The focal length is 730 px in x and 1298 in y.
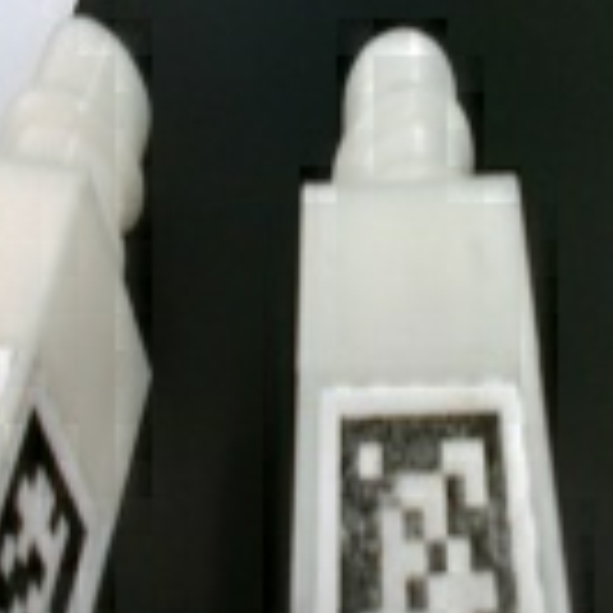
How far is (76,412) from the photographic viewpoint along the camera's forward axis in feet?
0.352

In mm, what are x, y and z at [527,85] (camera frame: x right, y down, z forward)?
(45, -26, 145)

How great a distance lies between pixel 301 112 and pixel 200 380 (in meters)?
0.041

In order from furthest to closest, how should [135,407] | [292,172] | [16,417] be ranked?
[292,172]
[135,407]
[16,417]

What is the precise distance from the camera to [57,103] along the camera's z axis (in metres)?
0.123

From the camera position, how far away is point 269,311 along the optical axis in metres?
0.133

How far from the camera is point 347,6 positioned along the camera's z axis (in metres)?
0.162

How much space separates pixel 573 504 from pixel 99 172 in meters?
0.081

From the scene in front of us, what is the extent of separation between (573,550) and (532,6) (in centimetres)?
7.5

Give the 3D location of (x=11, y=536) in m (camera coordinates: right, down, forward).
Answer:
(-0.037, 0.016, 0.096)

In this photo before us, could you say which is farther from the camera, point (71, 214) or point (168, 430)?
point (168, 430)

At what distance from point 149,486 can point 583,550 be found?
0.228 ft

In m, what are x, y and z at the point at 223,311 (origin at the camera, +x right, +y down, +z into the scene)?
(-0.015, 0.000, 0.135)

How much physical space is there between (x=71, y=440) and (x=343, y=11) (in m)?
0.084

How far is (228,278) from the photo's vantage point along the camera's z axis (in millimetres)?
137

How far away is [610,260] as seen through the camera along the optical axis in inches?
4.97

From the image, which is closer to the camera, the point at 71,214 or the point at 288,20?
the point at 71,214

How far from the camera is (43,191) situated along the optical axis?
108 millimetres

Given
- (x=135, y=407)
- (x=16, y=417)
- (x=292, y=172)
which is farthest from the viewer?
(x=292, y=172)

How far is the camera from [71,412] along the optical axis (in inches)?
4.20

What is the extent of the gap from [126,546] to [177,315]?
26mm

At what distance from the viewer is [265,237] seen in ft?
0.458

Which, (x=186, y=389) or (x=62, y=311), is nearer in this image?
(x=62, y=311)
